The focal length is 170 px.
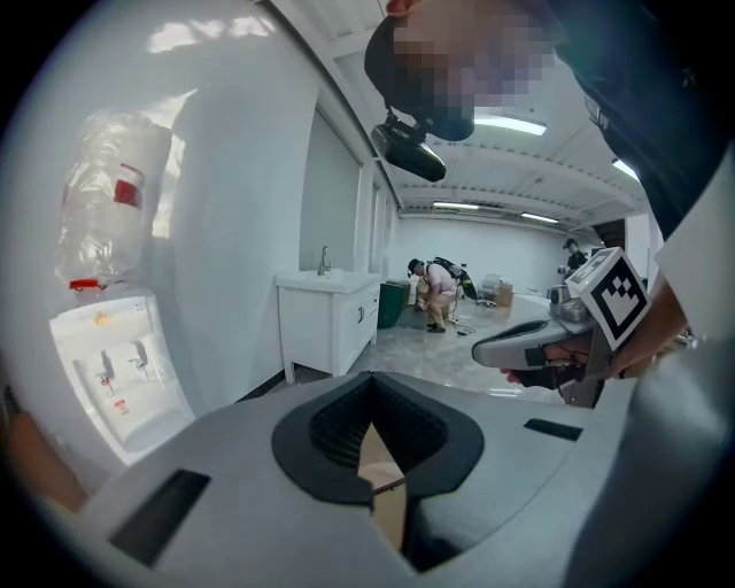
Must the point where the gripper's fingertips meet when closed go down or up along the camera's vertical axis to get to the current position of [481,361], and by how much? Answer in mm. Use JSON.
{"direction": "down", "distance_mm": 25}

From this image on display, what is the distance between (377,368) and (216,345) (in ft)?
4.135

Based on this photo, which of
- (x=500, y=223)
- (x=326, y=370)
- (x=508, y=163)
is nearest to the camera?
(x=326, y=370)

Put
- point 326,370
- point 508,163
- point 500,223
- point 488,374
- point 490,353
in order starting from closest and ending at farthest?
1. point 490,353
2. point 326,370
3. point 488,374
4. point 508,163
5. point 500,223

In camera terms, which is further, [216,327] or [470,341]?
[470,341]

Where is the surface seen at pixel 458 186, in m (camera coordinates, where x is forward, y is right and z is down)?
(3.371, 2.100, -2.434)

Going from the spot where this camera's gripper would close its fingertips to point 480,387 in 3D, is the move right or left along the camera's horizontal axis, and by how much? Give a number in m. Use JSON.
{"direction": "right", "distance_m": 0.954}

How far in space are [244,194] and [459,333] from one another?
2.811 metres

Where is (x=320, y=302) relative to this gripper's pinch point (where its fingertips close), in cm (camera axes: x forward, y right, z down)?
(89.7, -28.4, 0.9)

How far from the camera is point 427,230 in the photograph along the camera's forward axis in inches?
193.77

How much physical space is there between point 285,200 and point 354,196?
5.534ft

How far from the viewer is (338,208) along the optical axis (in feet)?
6.652

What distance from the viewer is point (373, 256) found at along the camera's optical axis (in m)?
3.733

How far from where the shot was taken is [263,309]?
3.246 feet

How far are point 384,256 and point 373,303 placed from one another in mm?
2665

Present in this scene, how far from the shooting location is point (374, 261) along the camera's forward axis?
148.34 inches

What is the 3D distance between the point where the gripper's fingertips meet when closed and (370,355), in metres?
1.721

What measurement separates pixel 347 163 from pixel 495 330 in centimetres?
343.2

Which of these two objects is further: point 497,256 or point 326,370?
point 497,256

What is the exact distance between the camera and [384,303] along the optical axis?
7.387ft

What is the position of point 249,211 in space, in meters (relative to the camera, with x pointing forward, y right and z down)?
(0.797, -0.646, -0.441)

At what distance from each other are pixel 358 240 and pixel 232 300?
2.224m

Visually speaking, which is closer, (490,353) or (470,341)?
(490,353)

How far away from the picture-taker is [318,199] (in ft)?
5.262

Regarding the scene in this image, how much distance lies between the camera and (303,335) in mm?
1093

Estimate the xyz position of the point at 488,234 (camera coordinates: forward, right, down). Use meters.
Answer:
(4.437, 3.612, -1.712)

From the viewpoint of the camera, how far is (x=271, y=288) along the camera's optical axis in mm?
1036
